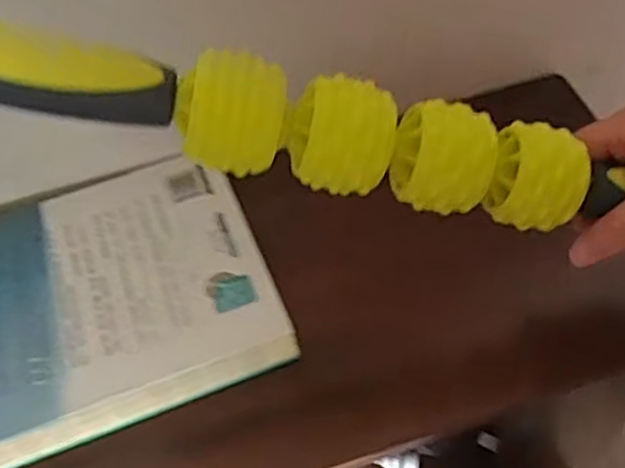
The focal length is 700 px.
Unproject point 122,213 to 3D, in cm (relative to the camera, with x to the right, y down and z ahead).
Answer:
(-12.2, -1.3, 45.9)

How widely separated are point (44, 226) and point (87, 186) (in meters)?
0.038

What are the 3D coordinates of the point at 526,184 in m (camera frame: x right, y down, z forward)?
(0.095, -0.022, 0.308)

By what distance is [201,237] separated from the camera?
1.458ft

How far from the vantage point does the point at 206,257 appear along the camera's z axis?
43.0 centimetres

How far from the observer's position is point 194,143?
29.3cm

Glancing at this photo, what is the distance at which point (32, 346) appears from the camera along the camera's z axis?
0.400 meters

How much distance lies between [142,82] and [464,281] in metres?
0.268

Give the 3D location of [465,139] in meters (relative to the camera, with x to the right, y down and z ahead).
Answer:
(0.067, -0.041, 0.307)

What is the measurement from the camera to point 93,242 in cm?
44.8

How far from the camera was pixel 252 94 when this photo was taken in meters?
0.290

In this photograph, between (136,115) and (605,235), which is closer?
(136,115)

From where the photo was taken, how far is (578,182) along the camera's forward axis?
1.031 feet

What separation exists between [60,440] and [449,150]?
25.6 cm

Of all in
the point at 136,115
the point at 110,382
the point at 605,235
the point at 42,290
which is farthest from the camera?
the point at 42,290

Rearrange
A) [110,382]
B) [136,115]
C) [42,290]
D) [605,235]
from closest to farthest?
[136,115]
[605,235]
[110,382]
[42,290]

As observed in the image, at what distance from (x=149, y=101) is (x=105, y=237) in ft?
0.603

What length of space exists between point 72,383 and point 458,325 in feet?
0.811

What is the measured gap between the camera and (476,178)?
1.008ft

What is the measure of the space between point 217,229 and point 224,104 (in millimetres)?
167

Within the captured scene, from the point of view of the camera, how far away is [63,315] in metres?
0.412

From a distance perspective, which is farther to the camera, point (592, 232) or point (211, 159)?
point (592, 232)

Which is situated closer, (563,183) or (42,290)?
(563,183)
